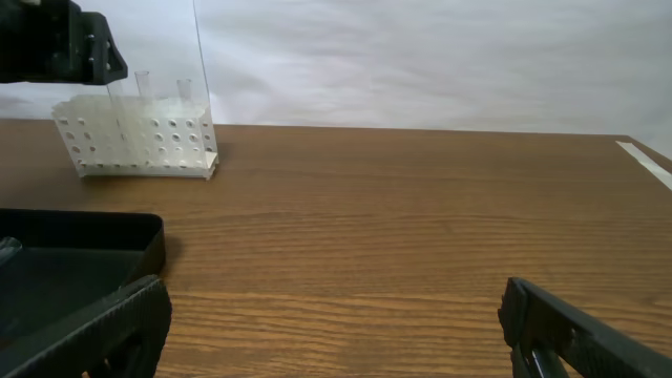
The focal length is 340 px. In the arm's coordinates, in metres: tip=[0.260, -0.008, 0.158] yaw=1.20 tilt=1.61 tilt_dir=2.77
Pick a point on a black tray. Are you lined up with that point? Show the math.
Black tray: at (89, 251)
Spot straight below the gripper: below the picture
Offset right in the picture ≈ -0.252 m
Offset up in the picture ≈ 0.171 m
Picture right, in the arm's axes = (cos(yaw), sin(yaw)) = (cos(1.20), sin(1.20)) = (0.362, 0.932)
Picture up, in the arm's axes = (-sin(yaw), cos(yaw)) = (-0.932, 0.362)
Move = offset right * picture right + offset up * picture up = -0.252 * (0.362, 0.932) + 0.171 * (-0.932, 0.362) = (-0.251, -0.173) m
New position = tip + move = (0.260, -0.008) + (-0.251, -0.173) = (0.009, -0.181) m
Length of the move = sqrt((-0.251)^2 + (-0.173)^2) = 0.305 m
Lined up (within 0.02 m)? 0.305 >= 0.02, so no
